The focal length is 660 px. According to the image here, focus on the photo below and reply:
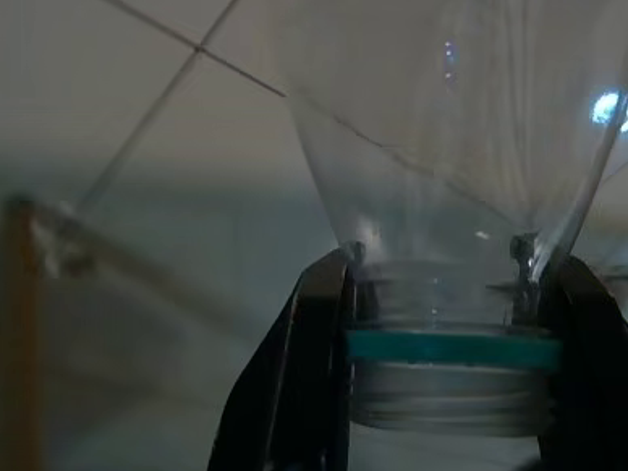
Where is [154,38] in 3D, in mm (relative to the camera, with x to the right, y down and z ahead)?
(-171, -215, 715)

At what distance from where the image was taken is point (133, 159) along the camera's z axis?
833 millimetres

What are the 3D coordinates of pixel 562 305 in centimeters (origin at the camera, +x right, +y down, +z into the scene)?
(3.2, 0.9, 8.4)

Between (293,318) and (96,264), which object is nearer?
(293,318)

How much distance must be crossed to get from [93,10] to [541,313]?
70.2cm

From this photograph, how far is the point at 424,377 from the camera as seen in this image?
8.3 cm

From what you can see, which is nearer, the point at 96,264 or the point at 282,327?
the point at 282,327

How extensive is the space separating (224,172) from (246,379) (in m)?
0.776

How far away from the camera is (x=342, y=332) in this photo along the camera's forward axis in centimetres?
8.8

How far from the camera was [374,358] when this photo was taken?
0.270ft

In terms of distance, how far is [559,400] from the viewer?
3.29 inches

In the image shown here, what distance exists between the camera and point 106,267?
96.4 cm

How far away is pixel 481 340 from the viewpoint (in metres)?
0.078

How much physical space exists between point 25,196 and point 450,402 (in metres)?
0.880

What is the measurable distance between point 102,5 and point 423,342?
69.9 centimetres

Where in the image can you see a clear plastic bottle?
(471, 29)

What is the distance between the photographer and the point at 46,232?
91.6 centimetres
